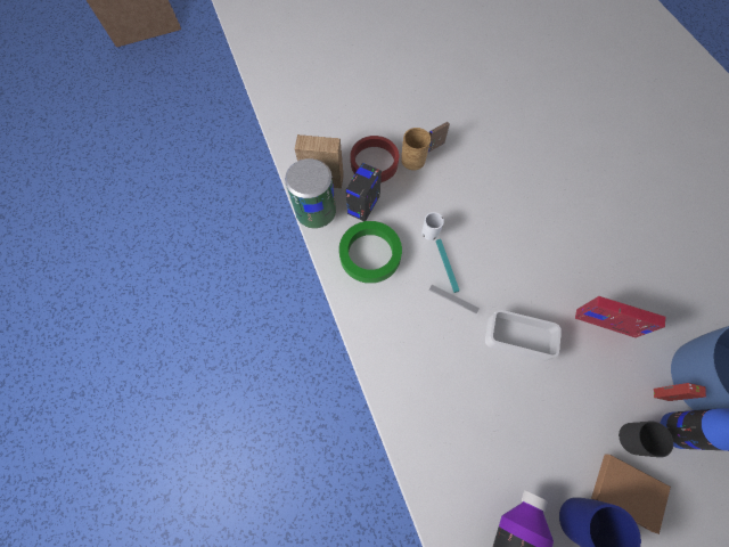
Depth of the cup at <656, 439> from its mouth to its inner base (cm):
4.7 centimeters
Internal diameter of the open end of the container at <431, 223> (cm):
2.8 centimeters
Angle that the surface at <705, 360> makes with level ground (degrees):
89°
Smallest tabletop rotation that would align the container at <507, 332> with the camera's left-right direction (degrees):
15°
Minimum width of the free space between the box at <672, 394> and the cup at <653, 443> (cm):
4.9 centimeters
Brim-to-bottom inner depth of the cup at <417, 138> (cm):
5.6 centimeters
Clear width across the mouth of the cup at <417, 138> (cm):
4.4 centimeters
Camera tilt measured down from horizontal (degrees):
69°
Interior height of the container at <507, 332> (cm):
2.8 centimeters
